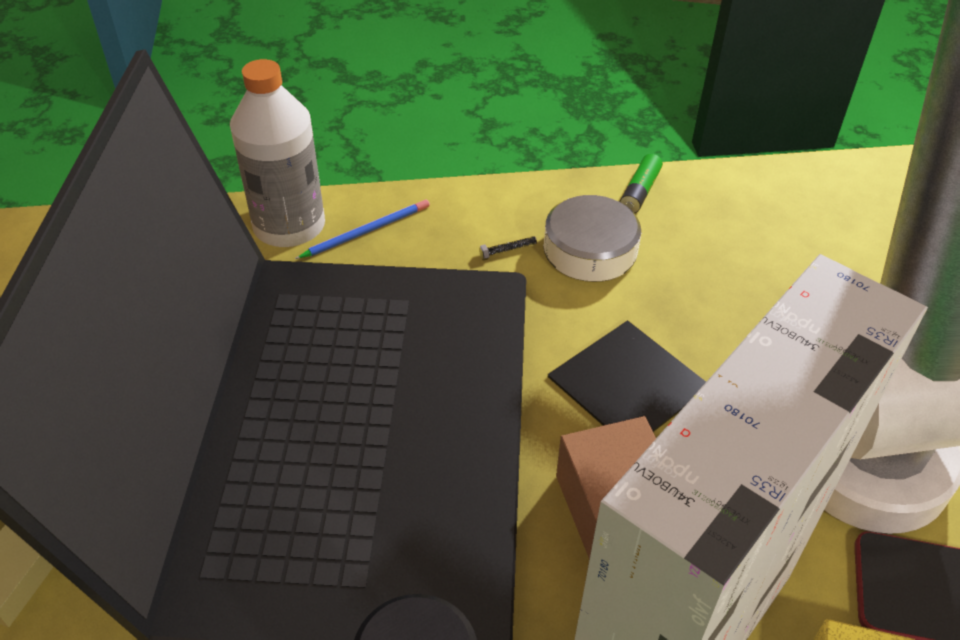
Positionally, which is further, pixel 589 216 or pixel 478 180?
pixel 478 180

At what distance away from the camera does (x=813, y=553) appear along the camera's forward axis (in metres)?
0.67

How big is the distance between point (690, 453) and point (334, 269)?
500 mm

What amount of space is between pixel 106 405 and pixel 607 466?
12.92 inches

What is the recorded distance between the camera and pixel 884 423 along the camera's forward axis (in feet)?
1.97

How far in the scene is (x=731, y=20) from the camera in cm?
178.4

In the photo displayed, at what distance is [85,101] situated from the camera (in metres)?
2.13

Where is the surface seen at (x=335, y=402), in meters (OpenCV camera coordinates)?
(-0.111, 0.064, 0.742)

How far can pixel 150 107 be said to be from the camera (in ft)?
2.28

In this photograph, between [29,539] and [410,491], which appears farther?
[410,491]

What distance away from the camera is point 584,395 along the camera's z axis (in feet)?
2.49

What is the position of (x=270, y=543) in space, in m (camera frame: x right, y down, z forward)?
(-0.143, 0.153, 0.658)

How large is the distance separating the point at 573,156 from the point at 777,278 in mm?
1204

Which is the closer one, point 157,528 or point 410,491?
point 157,528

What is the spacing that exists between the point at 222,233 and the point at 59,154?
56.15 inches

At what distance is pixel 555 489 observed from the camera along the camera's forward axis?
70.4 cm

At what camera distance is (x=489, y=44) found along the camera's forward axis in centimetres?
230.8
